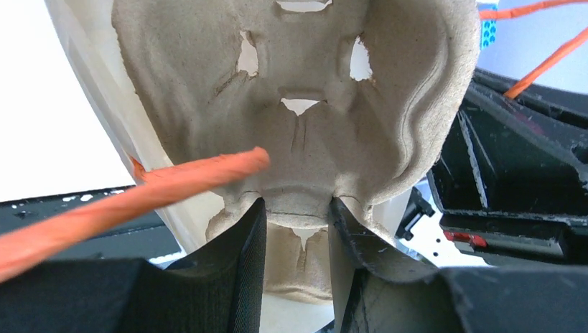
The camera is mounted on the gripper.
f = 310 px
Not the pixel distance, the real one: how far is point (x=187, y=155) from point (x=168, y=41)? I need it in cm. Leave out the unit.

4.4

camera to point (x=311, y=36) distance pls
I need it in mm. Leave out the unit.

126

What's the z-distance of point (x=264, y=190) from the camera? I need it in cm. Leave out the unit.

14.2

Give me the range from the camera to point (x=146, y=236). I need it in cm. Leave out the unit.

41.7

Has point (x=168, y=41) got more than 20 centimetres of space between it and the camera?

no

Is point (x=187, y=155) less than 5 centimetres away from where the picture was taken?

no

